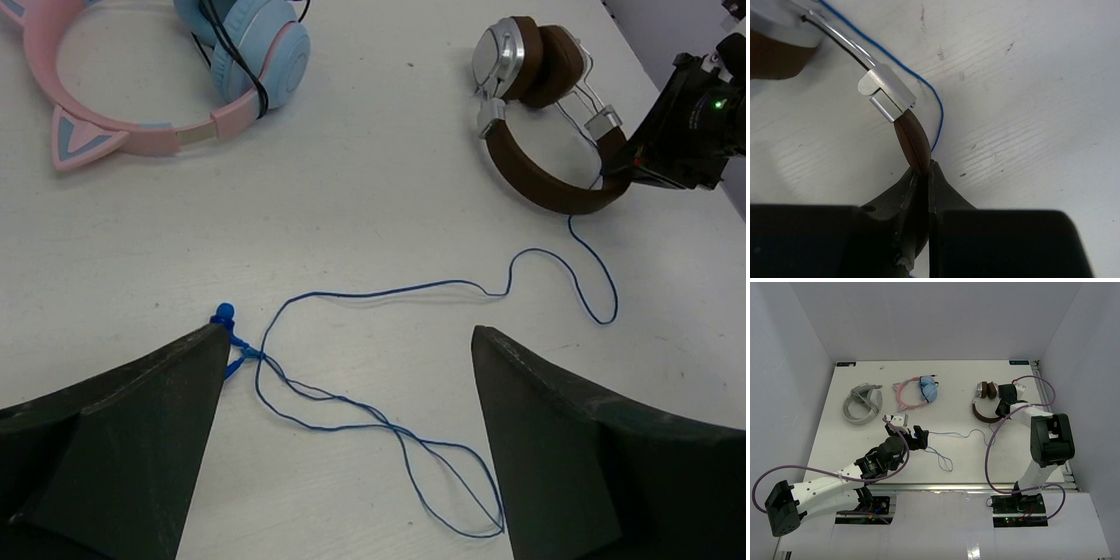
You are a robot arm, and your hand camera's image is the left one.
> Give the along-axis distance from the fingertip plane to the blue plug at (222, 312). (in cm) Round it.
Around 10 cm
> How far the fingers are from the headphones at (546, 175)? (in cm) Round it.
Around 34 cm
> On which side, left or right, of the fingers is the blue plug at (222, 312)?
Left
